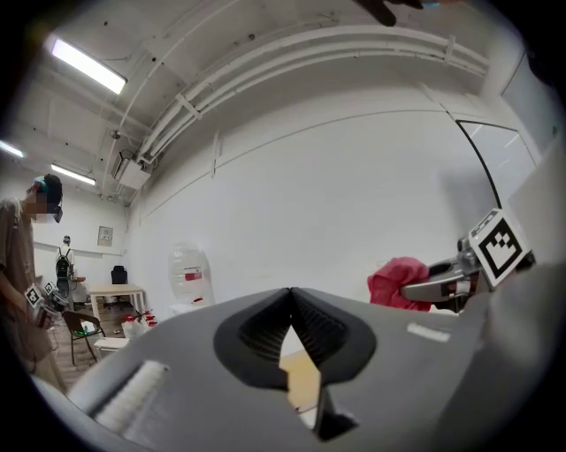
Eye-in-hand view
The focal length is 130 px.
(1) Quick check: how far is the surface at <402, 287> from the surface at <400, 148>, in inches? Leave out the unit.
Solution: 39.3
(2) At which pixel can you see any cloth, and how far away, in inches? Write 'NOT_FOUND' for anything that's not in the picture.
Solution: <398, 279>, 5.9 in
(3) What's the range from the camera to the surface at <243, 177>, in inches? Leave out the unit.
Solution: 41.6
